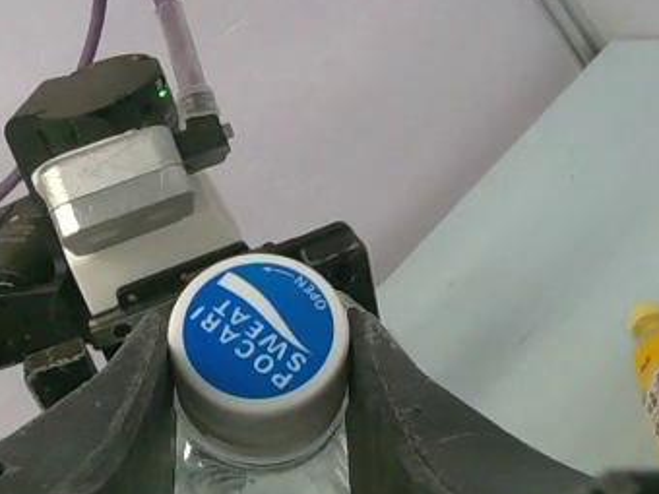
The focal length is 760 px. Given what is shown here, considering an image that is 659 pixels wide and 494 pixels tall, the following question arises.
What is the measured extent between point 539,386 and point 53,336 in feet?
1.442

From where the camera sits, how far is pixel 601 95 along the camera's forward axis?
895 millimetres

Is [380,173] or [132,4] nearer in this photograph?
[132,4]

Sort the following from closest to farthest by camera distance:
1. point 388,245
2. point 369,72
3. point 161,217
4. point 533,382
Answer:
1. point 161,217
2. point 533,382
3. point 369,72
4. point 388,245

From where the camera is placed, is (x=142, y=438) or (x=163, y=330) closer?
(x=142, y=438)

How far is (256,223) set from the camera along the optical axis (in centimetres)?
90.2

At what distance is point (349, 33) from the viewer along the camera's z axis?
887 mm

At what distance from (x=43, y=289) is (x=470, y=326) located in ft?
1.686

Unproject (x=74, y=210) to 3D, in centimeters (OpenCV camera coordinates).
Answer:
(-9.2, -1.3, 26.8)

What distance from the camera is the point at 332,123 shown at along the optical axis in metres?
0.907

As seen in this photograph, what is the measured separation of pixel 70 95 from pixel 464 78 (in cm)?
73.1

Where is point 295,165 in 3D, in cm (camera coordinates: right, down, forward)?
(-4.2, -9.7, 90.2)

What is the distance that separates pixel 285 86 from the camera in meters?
0.874

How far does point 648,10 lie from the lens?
87.0 centimetres

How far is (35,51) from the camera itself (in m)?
0.761

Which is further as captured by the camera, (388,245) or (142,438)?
(388,245)

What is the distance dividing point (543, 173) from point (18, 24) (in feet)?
1.919

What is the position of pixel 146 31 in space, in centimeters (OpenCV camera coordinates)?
(-19.7, -23.1, 79.8)

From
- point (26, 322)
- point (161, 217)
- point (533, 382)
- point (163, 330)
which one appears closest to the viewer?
point (163, 330)

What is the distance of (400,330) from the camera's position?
83.5 cm

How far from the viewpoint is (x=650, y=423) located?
521 mm

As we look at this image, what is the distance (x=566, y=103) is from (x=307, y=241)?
0.744 m

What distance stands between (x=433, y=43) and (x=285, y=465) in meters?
0.848
